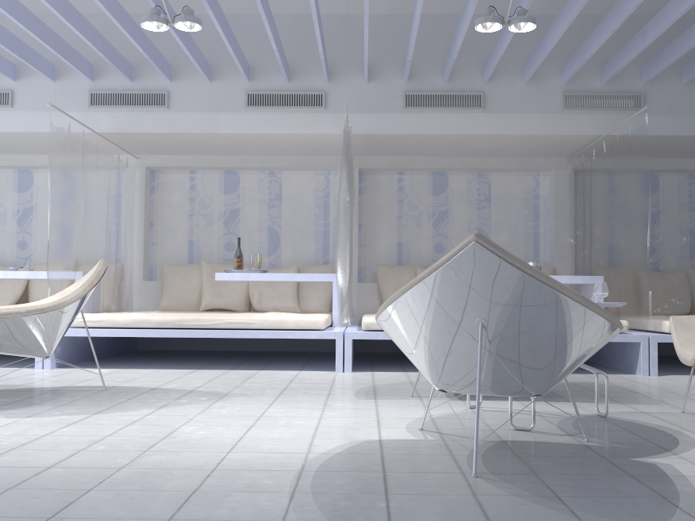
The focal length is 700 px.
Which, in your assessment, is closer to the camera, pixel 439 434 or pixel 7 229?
pixel 439 434

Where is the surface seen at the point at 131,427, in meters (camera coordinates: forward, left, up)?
(2.90, 0.89, -0.69)

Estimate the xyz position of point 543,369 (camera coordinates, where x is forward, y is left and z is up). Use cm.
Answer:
(236, -66, -37)

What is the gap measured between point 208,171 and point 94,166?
1.54 m

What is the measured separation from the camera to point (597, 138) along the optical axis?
6319 millimetres

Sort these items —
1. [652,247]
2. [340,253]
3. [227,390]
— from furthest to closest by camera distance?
1. [652,247]
2. [340,253]
3. [227,390]

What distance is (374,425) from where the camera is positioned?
9.85 ft

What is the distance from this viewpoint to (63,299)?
143 inches

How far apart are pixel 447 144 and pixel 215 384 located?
11.2 feet

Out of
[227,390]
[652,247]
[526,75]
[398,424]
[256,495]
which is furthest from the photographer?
[652,247]

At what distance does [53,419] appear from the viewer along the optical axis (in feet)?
10.1

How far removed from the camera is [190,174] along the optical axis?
7471 mm

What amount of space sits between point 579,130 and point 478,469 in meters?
4.65

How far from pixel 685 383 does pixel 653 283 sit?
2.49 m

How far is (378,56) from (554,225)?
2.50 m

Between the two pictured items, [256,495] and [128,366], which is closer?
[256,495]

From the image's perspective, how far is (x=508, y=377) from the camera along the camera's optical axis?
239 cm

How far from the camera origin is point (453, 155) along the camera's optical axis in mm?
7154

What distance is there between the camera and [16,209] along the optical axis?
750cm

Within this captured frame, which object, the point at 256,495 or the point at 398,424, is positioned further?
the point at 398,424

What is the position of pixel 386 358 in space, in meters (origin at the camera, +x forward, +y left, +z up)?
(6.34, -0.35, -0.89)

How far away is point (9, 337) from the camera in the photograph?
3.54 meters

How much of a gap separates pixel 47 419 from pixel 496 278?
209 centimetres
